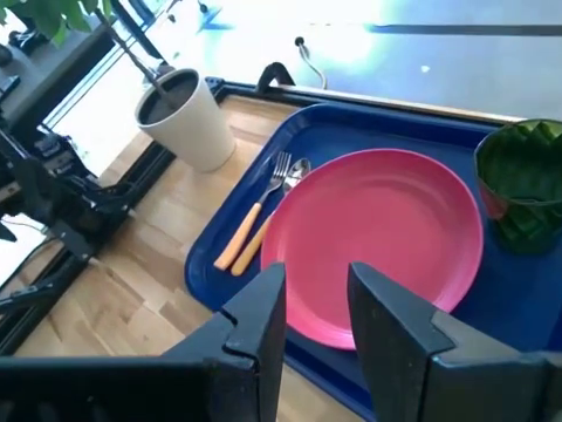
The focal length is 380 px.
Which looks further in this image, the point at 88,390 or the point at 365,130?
the point at 365,130

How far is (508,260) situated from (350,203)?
19.2 centimetres

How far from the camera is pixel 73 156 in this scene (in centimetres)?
48.5

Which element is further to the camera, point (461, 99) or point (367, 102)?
point (461, 99)

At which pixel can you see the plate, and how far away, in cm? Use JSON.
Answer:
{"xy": [378, 239], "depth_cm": 45.3}

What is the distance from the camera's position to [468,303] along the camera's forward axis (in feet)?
1.25

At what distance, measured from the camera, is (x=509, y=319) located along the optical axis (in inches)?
14.07

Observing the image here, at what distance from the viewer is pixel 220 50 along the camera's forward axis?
279.1cm

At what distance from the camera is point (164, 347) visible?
1.697 ft

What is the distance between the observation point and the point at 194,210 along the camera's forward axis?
0.65 m

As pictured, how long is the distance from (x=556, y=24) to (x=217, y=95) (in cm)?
175.9

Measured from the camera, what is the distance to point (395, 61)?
200.9 cm

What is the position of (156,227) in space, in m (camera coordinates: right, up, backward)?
(-0.218, -0.030, -0.665)

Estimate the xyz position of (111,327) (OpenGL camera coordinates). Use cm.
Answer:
(-25.9, -17.8, -57.8)

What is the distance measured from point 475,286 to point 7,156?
0.54 meters

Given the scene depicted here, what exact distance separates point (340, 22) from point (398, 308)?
8.842 ft

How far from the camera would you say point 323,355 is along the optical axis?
41.5 centimetres

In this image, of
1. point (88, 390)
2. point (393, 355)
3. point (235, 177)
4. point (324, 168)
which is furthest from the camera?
point (235, 177)
